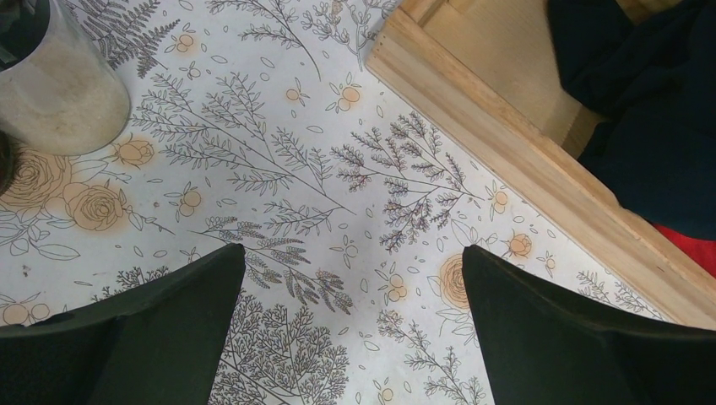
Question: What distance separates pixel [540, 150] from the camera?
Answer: 9.2 inches.

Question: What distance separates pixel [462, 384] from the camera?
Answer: 9.6 inches.

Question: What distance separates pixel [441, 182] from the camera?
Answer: 10.6 inches.

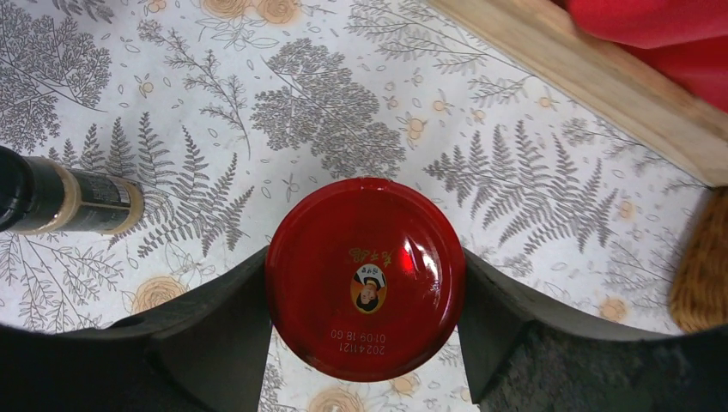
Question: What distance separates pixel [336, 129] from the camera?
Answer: 11.1 inches.

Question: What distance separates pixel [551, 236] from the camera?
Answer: 11.4 inches.

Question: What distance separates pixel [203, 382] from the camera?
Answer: 3.1 inches.

